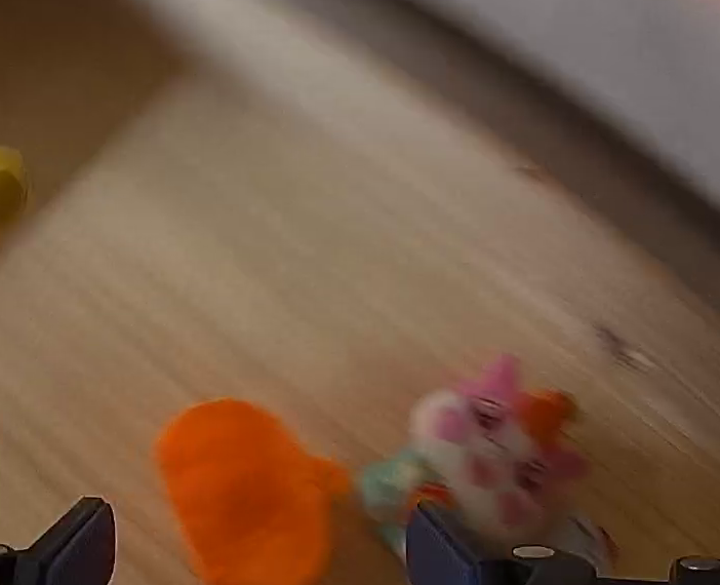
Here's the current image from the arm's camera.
distance from camera to the spot at (21, 447) = 23.2 cm
depth of the spot at (58, 237) = 26.0 cm
the spot at (237, 120) camera distance = 28.1 cm
sensor-to-spot at (445, 300) distance = 26.3 cm
the spot at (445, 300) distance from the spot at (237, 120) = 10.1 cm
the spot at (16, 29) depth (from camera) = 28.8 cm
